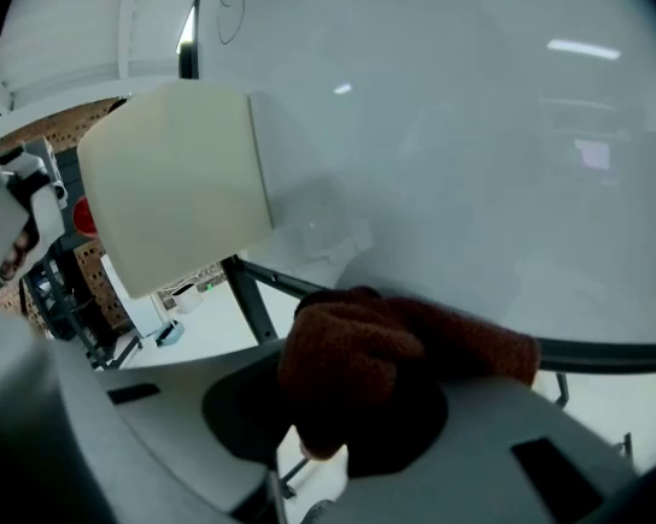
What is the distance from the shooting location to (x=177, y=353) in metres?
1.130

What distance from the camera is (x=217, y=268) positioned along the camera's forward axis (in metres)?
2.087

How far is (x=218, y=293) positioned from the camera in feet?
6.339

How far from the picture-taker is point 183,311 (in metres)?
1.637

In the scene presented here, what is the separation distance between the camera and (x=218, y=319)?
1.495 metres

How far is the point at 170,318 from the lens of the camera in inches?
52.51
